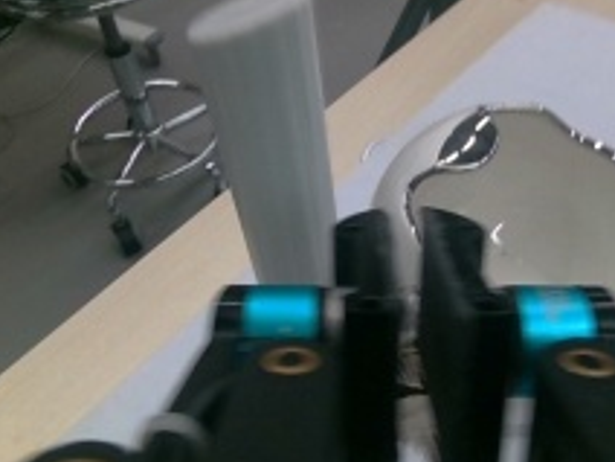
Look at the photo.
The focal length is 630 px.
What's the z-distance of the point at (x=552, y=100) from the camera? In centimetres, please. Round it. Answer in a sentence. The point at (x=552, y=100) is at a depth of 48 cm.
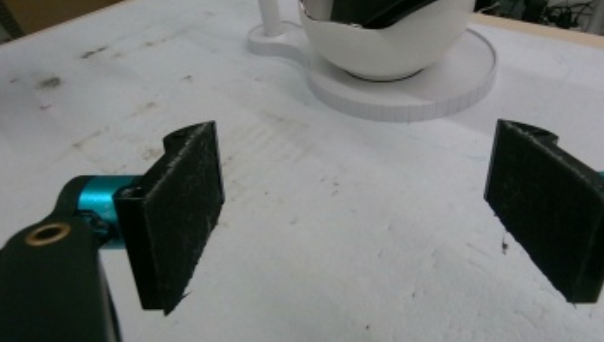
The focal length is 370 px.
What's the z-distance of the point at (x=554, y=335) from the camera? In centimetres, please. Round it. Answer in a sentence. The point at (x=554, y=335) is at a depth of 15 cm.
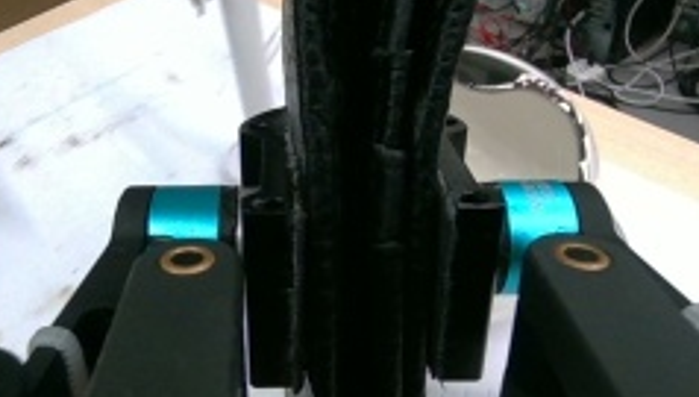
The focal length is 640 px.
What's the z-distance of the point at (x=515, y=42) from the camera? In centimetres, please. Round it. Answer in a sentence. The point at (x=515, y=42) is at a depth of 160 cm.
